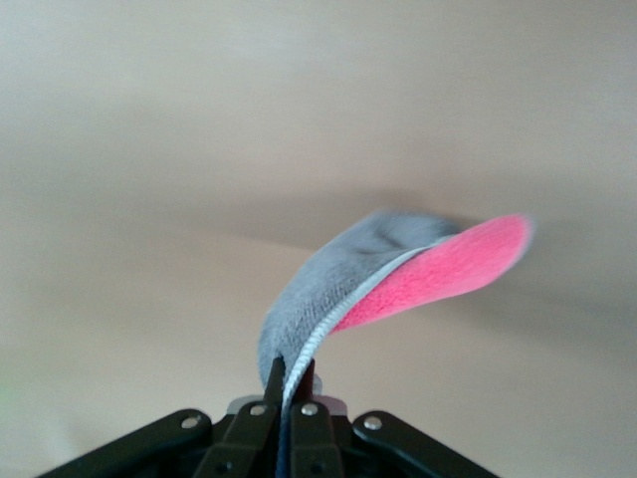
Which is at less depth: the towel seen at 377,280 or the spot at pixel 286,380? The spot at pixel 286,380
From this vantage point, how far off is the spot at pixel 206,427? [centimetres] 11.0 centimetres
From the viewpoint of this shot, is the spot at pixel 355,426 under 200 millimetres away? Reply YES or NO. YES
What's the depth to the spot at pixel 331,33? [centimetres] 32.4 centimetres
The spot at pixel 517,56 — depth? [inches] 11.7 inches
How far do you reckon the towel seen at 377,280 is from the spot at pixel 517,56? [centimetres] 24.3 centimetres
